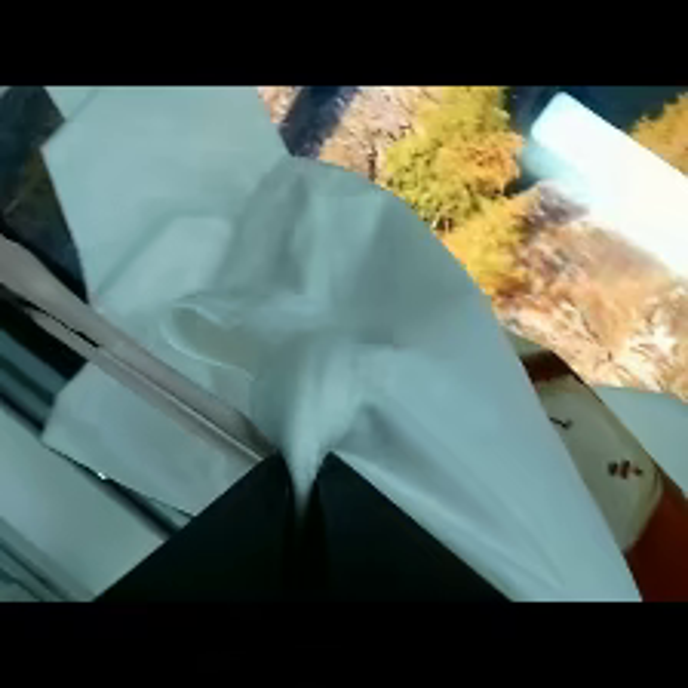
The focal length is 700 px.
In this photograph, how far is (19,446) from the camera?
1.740ft

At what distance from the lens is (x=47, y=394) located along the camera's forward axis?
1.740 ft

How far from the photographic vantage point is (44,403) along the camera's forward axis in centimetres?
53.0

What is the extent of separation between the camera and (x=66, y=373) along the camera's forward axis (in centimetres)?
53.2

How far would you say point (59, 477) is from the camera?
525mm

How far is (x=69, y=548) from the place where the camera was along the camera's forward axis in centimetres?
51.9

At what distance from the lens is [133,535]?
20.28 inches

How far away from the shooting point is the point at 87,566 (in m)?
0.516

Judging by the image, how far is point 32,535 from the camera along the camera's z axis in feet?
1.717
